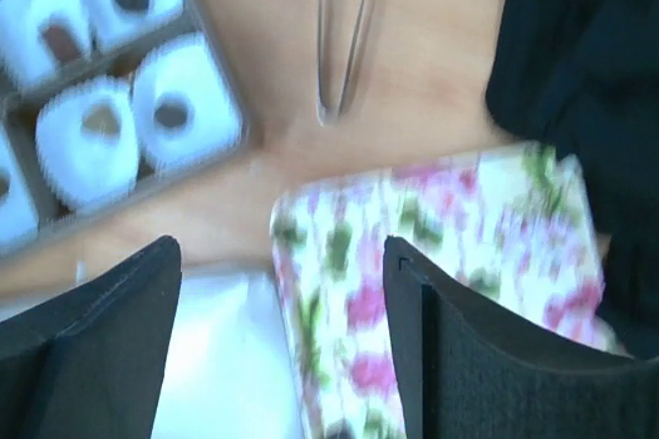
Prompt: Which way should the gripper drift, right or left, to bump into the flowered tray at x=486, y=207?
Response: Right

Prompt: If the photo were rotated a quarter turn clockwise, would the flowered tray at x=486, y=207 end up nearer the top or bottom?
Response: Bottom

